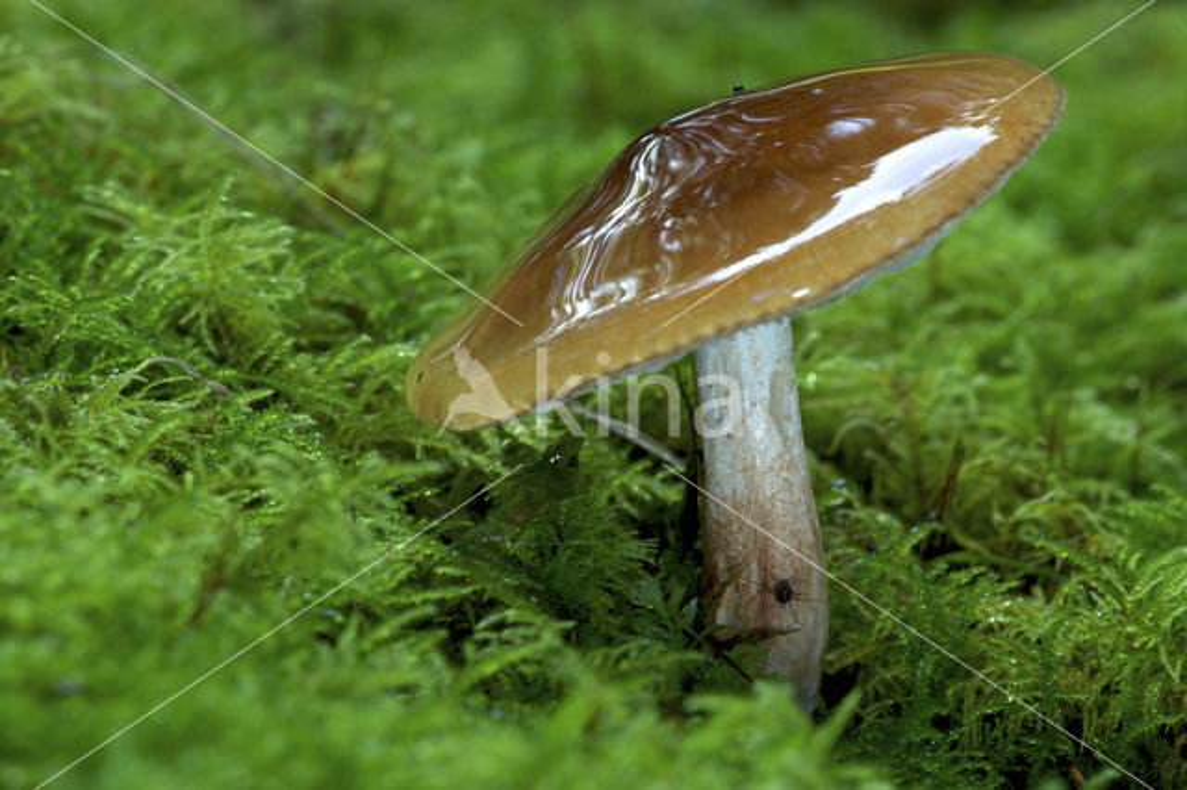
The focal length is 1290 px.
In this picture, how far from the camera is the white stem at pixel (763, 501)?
About 13.3 centimeters
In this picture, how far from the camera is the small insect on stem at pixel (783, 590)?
About 13.2 centimeters
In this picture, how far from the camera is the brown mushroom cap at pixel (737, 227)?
About 10.9 centimeters
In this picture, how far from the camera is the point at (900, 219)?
About 10.5 centimeters
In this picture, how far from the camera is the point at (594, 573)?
About 13.0 centimeters
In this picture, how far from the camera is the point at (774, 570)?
About 13.3 centimeters
